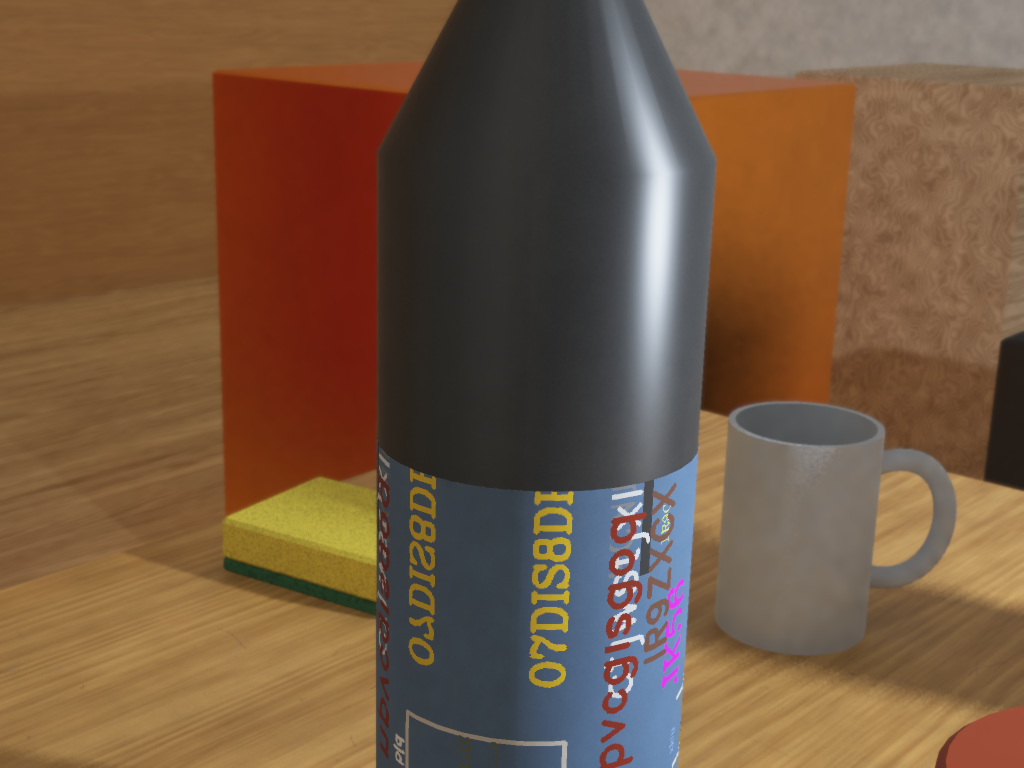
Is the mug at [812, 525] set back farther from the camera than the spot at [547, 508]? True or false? true
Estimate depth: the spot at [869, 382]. It's 2.695 m away.
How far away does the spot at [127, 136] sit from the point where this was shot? The camera is 3.977 m from the spot at [127, 136].
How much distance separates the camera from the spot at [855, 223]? That's 2.652 m.
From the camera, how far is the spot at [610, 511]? I'd say 0.365 m.
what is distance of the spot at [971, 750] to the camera The spot at [971, 750] sits about 0.310 m away.
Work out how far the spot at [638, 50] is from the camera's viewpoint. Approximately 0.353 m.
